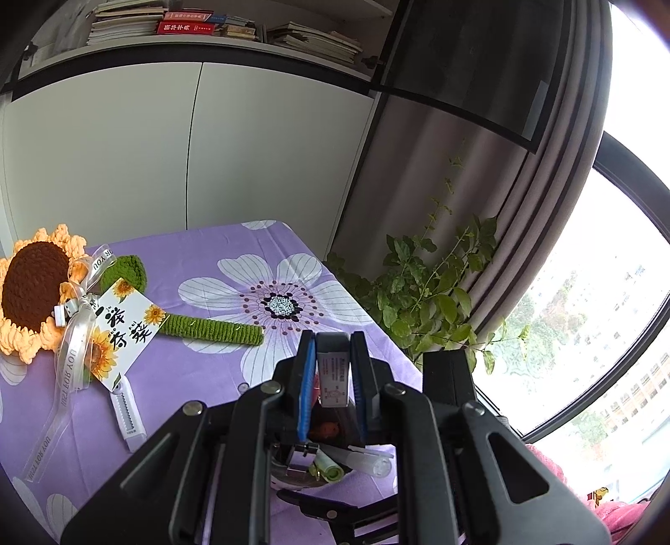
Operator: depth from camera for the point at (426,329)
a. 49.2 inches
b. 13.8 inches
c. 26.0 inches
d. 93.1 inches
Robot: c.
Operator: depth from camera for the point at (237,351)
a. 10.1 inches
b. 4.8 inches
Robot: a.
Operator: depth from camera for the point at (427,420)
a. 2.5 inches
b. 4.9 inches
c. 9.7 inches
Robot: a.
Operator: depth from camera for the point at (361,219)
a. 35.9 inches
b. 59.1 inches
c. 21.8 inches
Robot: a.
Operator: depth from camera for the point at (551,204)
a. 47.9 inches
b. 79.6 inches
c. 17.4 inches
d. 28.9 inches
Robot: c.
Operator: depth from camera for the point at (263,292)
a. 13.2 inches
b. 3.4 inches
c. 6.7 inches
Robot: a.
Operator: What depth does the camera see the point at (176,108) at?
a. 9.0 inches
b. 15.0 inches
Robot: b.
